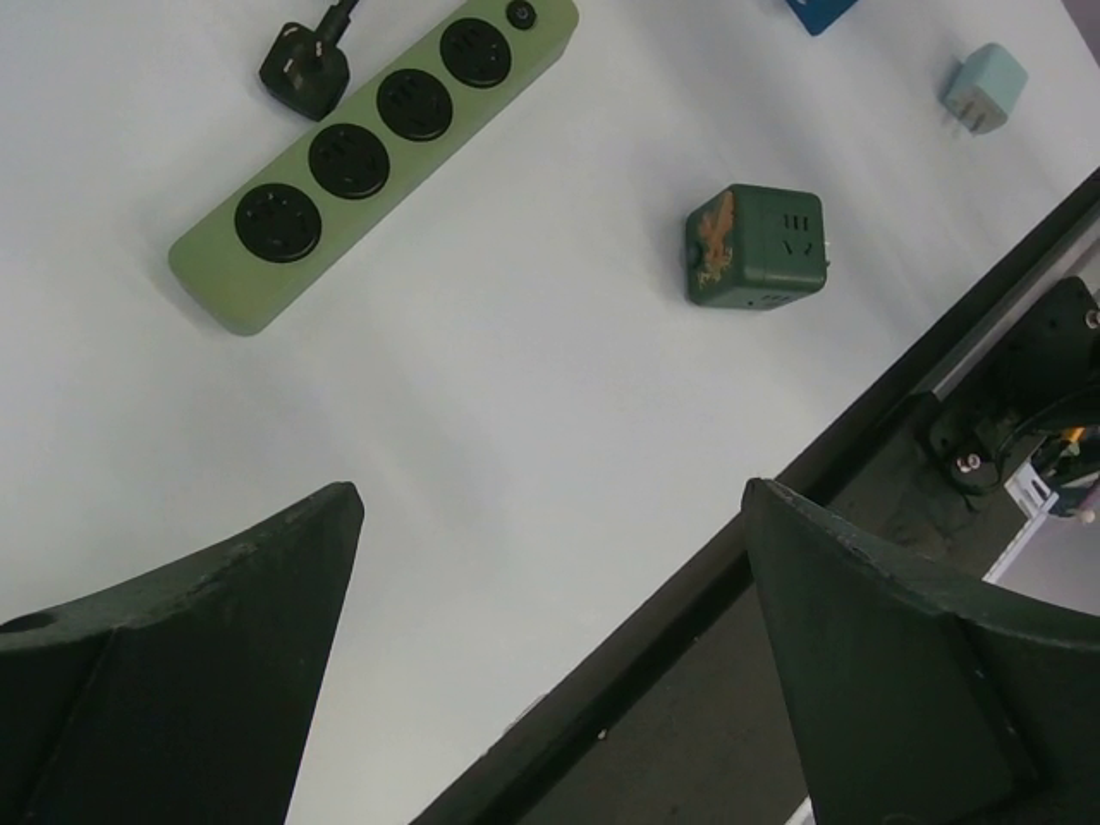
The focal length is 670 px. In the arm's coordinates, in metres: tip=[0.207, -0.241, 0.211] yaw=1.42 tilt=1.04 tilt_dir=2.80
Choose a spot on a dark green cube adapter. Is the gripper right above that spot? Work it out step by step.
Dark green cube adapter: at (758, 236)
Where the gripper would land: (429, 500)
Gap right in the image: about 0.162 m
Gap up in the image: about 0.136 m
Image right, in the arm's axes = (cos(yaw), sin(yaw)) = (cos(1.42), sin(1.42)) = (0.150, 0.989)
Image up, in the arm's axes = (-sin(yaw), cos(yaw)) = (-0.989, 0.150)
Move = gap right * image right + gap up * image up = 0.162 * (0.150, 0.989) + 0.136 * (-0.989, 0.150) = (-0.110, 0.181) m
Goal = tip + move = (0.207, -0.241) + (-0.110, 0.181) = (0.097, -0.060) m
Length of the move = sqrt((-0.110)^2 + 0.181^2) = 0.212 m
Lined up (within 0.02 m)? 0.212 >= 0.02, so no
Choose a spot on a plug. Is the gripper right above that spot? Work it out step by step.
Plug: at (303, 73)
Where the gripper would land: (429, 500)
Gap right in the image: about -0.067 m
Gap up in the image: about 0.204 m
Image right, in the arm's axes = (cos(yaw), sin(yaw)) = (cos(1.42), sin(1.42)) = (0.150, 0.989)
Image up, in the arm's axes = (-sin(yaw), cos(yaw)) = (-0.989, 0.150)
Move = gap right * image right + gap up * image up = -0.067 * (0.150, 0.989) + 0.204 * (-0.989, 0.150) = (-0.212, -0.036) m
Goal = tip + move = (0.207, -0.241) + (-0.212, -0.036) = (-0.005, -0.277) m
Length of the move = sqrt((-0.212)^2 + (-0.036)^2) = 0.215 m
Lined up (within 0.02 m)? 0.215 >= 0.02, so no
